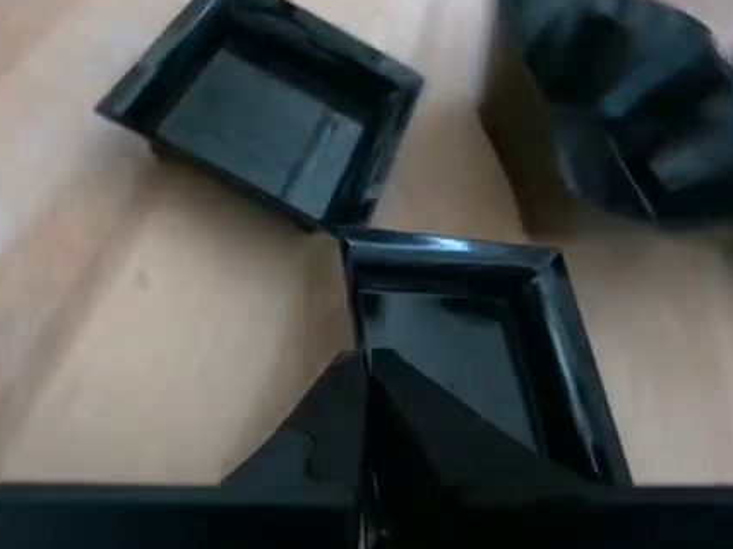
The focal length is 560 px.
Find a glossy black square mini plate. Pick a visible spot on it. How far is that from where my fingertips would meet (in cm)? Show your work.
Where the fingertips would meet: pixel (356, 371), depth ≈ 10.9 cm
Glossy black square mini plate: pixel (259, 96), depth ≈ 14.1 cm
Ahead = object depth - fingertip depth = 14.1 - 10.9 = 3.2 cm
Right of the fingertips ≈ -2.1 cm
Down from the fingertips ≈ -6.4 cm
Straight-line distance = √(ahead² + right² + down²) = √(3.2² + (-2.1)² + (-6.4)²) = 7.5 cm
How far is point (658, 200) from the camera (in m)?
0.162
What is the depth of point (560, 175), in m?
0.137
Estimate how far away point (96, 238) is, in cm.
11.3
